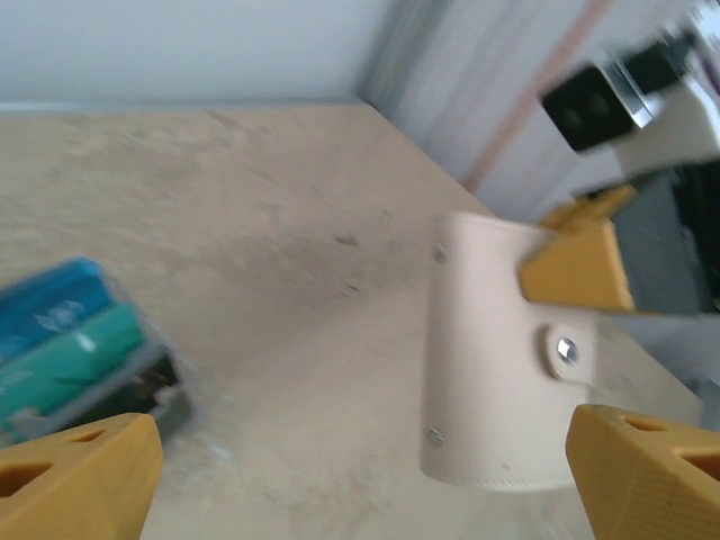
the spot at pixel (62, 63) distance to camera = 52.3 cm
farther one between the spot at pixel (317, 506) and the spot at pixel (379, 430) = the spot at pixel (379, 430)
point-to-point distance the spot at pixel (284, 298)–the spot at pixel (62, 63) = 41.0 cm
lens-to-spot at pixel (242, 198) distance = 49.4 cm
farther item, the spot at pixel (327, 113) vs the spot at pixel (39, 37) = the spot at pixel (327, 113)
the spot at pixel (284, 298) depth (from camera) = 41.9 cm
d(the spot at pixel (242, 198), the spot at pixel (39, 37)) = 29.1 cm
